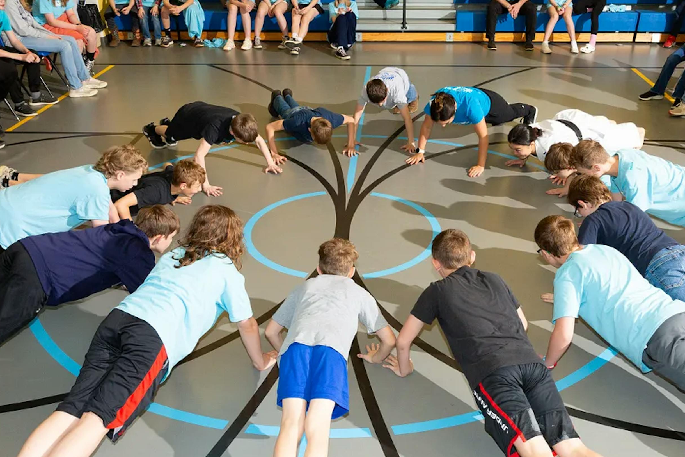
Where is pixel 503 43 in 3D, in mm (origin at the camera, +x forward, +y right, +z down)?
(10842, 2517, -2877)

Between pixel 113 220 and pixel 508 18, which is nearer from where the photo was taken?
pixel 113 220

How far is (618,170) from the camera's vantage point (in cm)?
469

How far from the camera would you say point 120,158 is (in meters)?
4.41

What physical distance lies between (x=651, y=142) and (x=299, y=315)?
16.5 ft

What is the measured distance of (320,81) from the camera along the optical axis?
8979 millimetres

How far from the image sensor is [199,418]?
3.69 meters

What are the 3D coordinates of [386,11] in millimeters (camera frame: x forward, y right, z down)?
(11224, 715, -3480)

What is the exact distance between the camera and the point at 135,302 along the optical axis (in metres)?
3.45

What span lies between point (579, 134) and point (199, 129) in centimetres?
332

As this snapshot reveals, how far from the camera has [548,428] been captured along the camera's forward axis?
3.15 m

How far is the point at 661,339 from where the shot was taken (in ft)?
11.1

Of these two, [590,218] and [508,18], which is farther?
[508,18]

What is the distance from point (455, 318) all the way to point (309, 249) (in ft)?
6.27

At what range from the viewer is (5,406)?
3805 millimetres

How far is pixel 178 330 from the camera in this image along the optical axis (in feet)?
11.4

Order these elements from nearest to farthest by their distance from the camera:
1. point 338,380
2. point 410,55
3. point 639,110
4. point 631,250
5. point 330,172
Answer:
point 338,380 < point 631,250 < point 330,172 < point 639,110 < point 410,55

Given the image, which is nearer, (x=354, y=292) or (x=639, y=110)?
(x=354, y=292)

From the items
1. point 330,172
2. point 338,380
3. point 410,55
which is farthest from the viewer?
point 410,55

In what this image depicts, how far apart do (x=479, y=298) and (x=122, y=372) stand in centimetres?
175

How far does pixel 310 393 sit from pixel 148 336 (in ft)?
2.66

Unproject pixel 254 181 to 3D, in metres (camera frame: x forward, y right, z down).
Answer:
(6.34, -0.79, -0.43)

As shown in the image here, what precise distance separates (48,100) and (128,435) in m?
6.01
